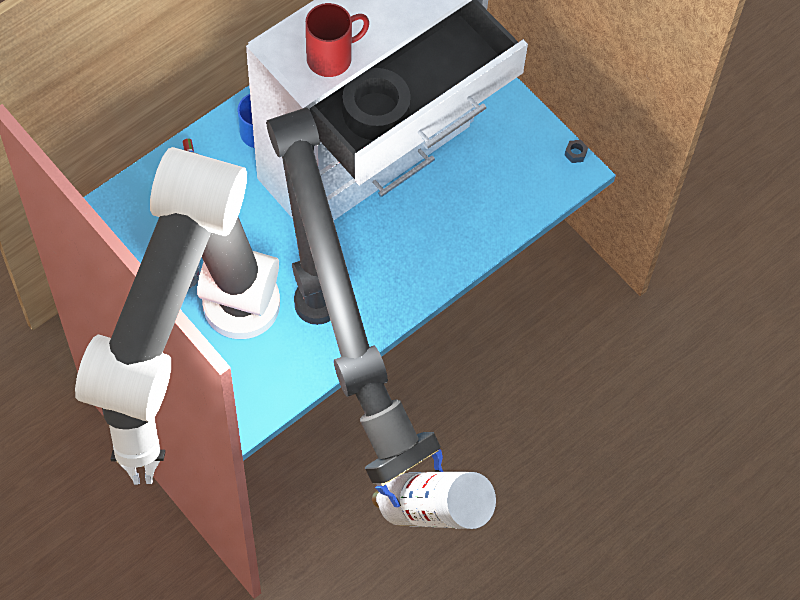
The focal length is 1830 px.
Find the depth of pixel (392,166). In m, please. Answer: 3.42 metres
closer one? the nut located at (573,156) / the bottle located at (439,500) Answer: the bottle
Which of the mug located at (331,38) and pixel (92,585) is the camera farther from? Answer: pixel (92,585)
